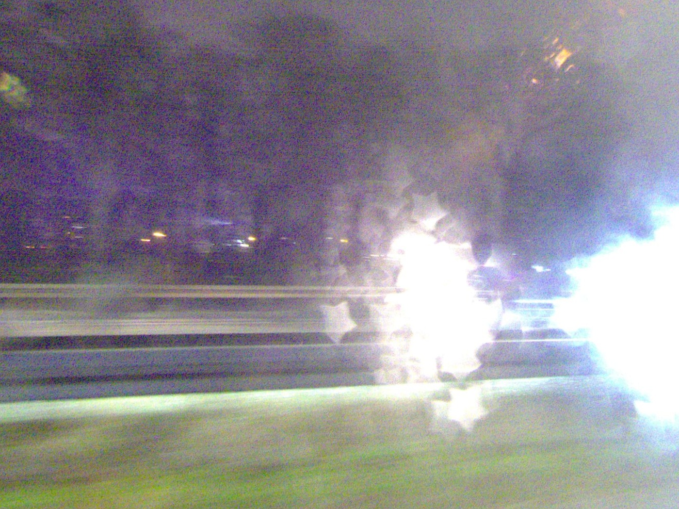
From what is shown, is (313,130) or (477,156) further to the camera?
(313,130)

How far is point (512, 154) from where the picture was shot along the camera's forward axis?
37164 mm

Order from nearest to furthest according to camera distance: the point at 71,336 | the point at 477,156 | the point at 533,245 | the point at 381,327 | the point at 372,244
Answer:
the point at 71,336
the point at 381,327
the point at 477,156
the point at 372,244
the point at 533,245

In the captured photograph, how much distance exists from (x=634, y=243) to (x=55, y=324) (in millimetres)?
53203

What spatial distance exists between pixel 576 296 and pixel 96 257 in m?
13.9

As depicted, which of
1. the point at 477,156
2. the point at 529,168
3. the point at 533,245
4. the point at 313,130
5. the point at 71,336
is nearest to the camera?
the point at 71,336

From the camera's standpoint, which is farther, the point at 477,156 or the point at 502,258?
the point at 502,258

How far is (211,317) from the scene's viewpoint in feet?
40.2

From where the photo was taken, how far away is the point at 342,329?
10298 mm

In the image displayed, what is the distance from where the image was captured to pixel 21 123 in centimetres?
2515

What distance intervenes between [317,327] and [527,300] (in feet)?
15.0

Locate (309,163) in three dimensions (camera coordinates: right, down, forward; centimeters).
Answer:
(-108, -323, 1882)

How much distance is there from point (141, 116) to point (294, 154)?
591 cm

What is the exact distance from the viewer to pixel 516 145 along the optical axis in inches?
1449

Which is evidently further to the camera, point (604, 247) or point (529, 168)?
point (604, 247)

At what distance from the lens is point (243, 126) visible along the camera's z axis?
20.3 m

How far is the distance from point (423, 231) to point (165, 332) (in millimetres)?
10775

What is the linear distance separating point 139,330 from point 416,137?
10.2 m

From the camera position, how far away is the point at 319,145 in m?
22.7

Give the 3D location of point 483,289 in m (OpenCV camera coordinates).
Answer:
(3.12, 0.74, 10.77)

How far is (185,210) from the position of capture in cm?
2291

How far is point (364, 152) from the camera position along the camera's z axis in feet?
57.4

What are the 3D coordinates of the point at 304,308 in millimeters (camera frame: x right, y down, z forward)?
(-887, 1380, 13623)
